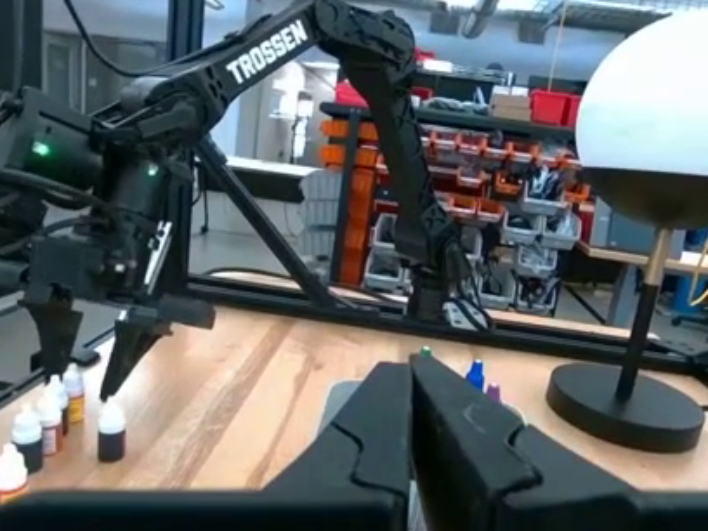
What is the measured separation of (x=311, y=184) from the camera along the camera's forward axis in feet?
9.430

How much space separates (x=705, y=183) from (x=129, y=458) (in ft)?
1.695

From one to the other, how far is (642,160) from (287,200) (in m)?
3.451

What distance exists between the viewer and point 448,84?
2543mm

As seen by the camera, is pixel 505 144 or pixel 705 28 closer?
pixel 705 28

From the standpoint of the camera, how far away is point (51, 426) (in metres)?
0.403

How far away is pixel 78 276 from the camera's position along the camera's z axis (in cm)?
41.0

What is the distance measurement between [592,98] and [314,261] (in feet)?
8.127

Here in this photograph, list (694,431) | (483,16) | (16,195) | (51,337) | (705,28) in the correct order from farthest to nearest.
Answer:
(483,16) → (694,431) → (705,28) → (51,337) → (16,195)

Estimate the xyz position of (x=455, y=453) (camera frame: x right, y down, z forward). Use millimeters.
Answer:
(13, 25, 73)

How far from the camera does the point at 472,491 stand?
0.218 ft

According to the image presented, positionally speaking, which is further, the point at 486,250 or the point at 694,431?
the point at 486,250

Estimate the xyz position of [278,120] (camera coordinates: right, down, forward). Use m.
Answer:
(-0.633, -1.213, 4.761)

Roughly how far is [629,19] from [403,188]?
181.75 inches

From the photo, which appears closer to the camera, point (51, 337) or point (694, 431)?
point (51, 337)

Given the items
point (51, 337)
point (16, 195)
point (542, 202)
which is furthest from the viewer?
point (542, 202)

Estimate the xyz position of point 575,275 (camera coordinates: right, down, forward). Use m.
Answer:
(0.995, 0.043, 2.537)

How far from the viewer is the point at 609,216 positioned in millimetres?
2294

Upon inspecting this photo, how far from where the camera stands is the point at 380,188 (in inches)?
103.58

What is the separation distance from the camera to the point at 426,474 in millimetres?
88

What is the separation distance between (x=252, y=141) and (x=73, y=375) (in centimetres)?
456.9

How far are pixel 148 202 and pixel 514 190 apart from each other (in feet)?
6.567

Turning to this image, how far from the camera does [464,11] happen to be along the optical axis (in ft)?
15.374
